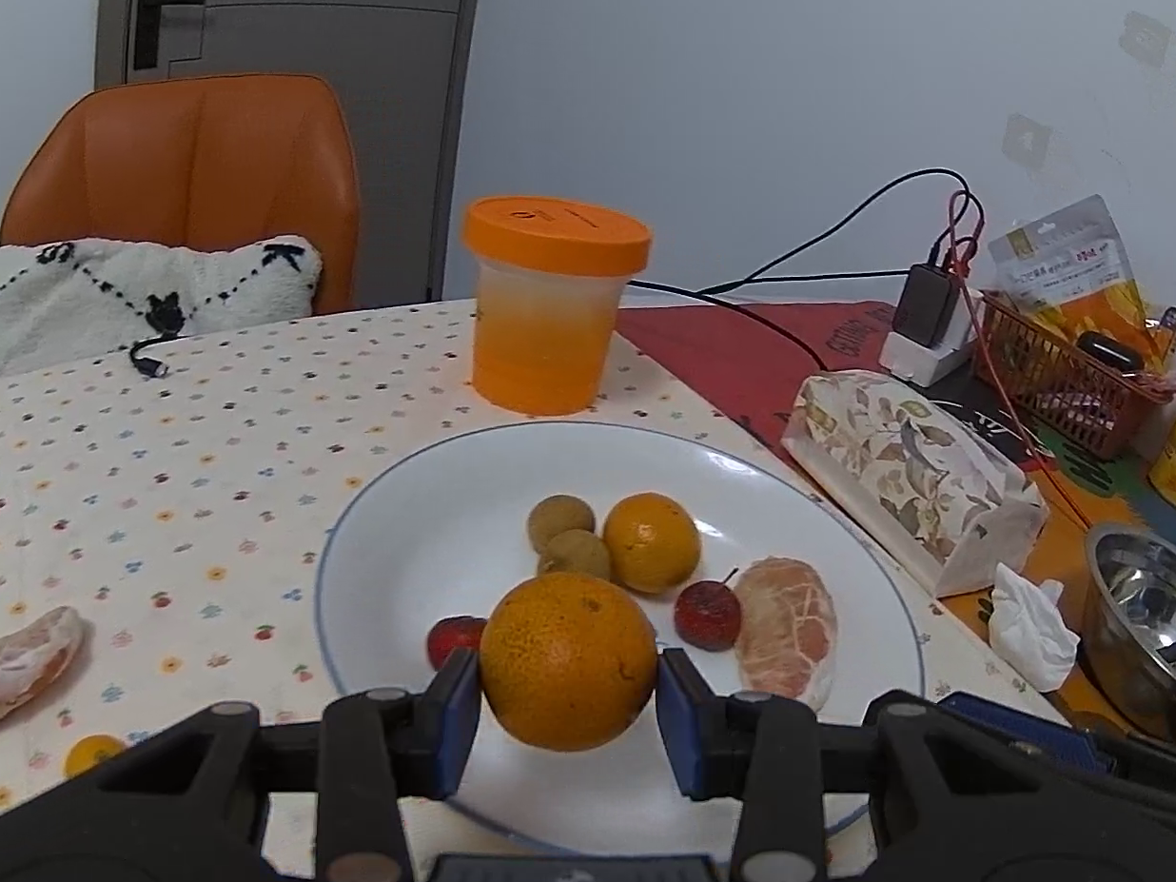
**To place the white plate at <428, 541> at the orange-lidded jar, would a person move it down or up in the picture?
[A] up
[B] down**
[A]

**To sit in the horizontal centre of the image, should the red basket at <1057, 382> move right or left?
[A] left
[B] right**
[A]

**Does the width of the large orange at <566, 649> fall short of 2.2cm?
[A] No
[B] Yes**
[A]

